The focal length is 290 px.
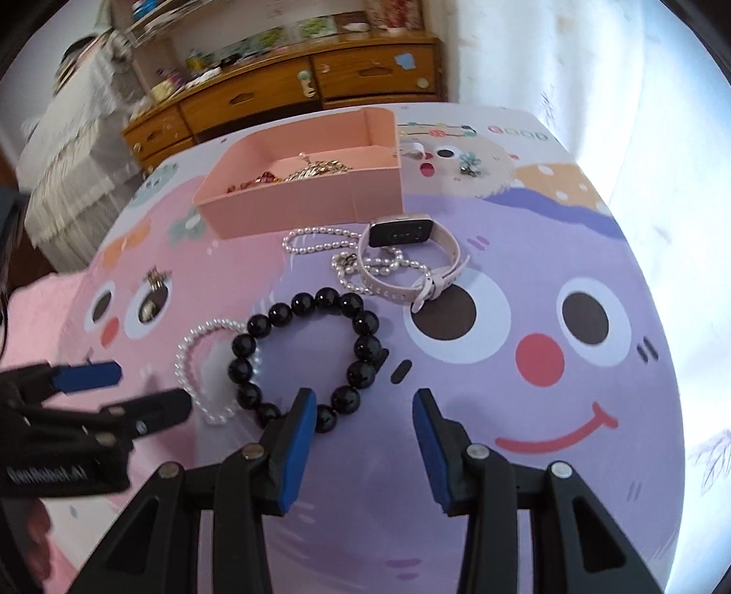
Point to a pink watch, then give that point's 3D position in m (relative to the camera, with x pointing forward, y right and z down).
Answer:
(405, 259), at (0.192, 0.026, -0.025)

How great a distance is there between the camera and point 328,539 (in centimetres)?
10.9

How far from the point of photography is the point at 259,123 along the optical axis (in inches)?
31.06

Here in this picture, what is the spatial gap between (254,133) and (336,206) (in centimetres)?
16.5

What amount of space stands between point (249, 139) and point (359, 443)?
1.023ft

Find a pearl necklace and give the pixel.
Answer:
[324,242]

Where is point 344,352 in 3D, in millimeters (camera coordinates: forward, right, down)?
(166, -12, 32)

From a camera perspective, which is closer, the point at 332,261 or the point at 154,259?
the point at 332,261

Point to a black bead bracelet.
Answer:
(310, 359)

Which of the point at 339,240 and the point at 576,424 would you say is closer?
the point at 576,424

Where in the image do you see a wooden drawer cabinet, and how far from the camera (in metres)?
[287,97], 0.710 metres

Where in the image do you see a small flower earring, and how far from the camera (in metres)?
(470, 163), 0.234 metres

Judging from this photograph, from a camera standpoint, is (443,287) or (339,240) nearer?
(443,287)

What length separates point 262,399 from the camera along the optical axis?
0.146 m

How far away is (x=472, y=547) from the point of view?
0.123 ft

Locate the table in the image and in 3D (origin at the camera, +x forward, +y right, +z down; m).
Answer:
(576, 420), at (0.121, 0.120, 0.067)

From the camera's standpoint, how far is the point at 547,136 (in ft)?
0.940

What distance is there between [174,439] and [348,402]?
12.7 centimetres

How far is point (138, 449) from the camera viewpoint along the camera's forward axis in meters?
0.143

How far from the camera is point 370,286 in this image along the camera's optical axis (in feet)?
0.564

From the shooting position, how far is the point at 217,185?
24.4 cm

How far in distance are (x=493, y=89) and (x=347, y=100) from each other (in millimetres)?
493

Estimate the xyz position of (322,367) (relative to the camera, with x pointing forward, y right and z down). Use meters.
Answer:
(0.163, -0.025, 0.040)
